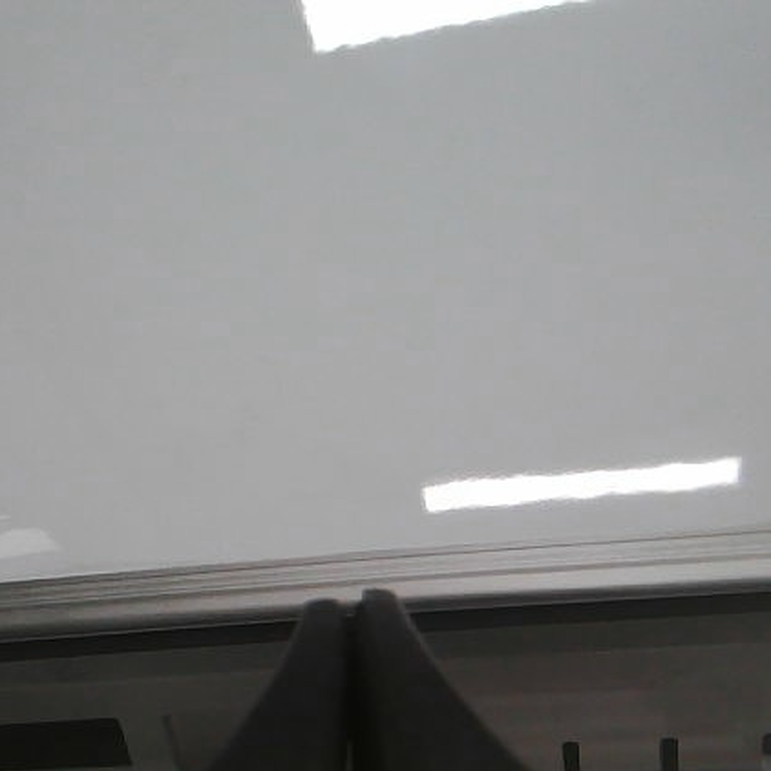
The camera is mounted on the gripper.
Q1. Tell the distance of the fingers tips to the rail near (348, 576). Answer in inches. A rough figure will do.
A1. Approximately 8 in.

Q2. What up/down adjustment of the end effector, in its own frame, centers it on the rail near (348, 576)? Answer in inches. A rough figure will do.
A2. 4 in down.

